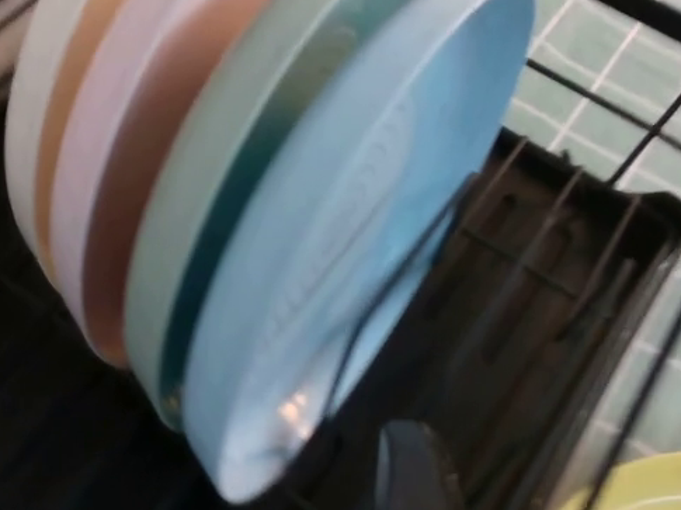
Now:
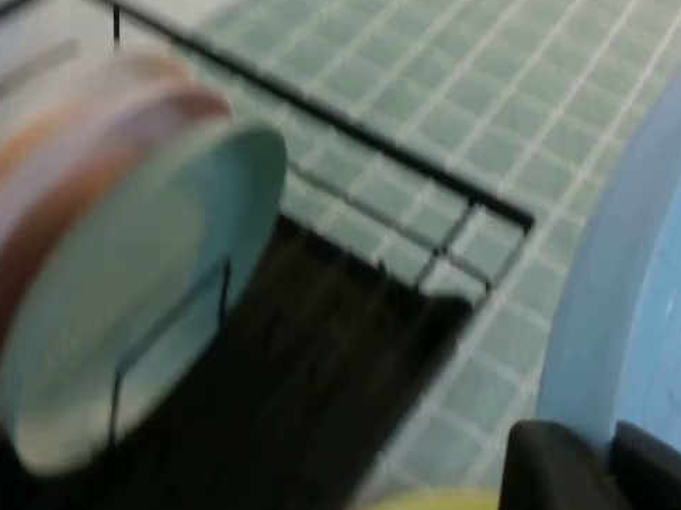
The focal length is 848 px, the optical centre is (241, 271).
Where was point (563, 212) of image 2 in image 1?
out of view
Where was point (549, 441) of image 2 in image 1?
on the gripper
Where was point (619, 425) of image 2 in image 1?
on the gripper
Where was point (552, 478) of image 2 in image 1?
on the gripper
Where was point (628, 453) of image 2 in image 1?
on the gripper
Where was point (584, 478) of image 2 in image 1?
on the gripper
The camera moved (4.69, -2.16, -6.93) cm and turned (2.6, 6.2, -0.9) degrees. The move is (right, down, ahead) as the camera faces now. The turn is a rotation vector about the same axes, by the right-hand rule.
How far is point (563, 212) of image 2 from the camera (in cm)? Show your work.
In image 1: out of view, so can't triangulate
Estimated depth: about 53.3 cm
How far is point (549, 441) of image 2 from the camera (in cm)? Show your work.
In image 1: it moves with the camera, so can't triangulate
Estimated depth: about 10.5 cm
